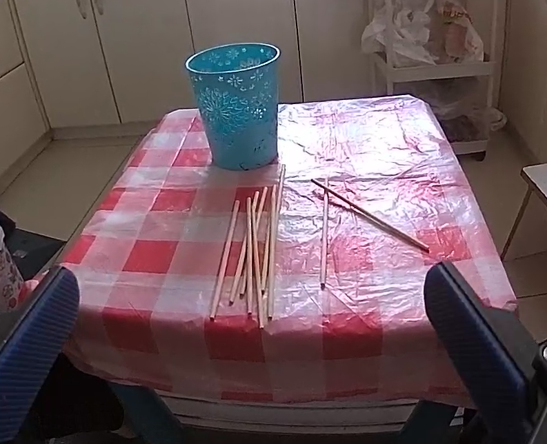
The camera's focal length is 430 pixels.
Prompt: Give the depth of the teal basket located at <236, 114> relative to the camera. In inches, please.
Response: The camera is 22in from the teal basket located at <236, 114>.

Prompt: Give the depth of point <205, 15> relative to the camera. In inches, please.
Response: The camera is 52in from point <205, 15>.

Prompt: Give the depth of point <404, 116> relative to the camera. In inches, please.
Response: The camera is 27in from point <404, 116>.

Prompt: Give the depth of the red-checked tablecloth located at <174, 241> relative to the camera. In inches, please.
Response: The camera is 20in from the red-checked tablecloth located at <174, 241>.

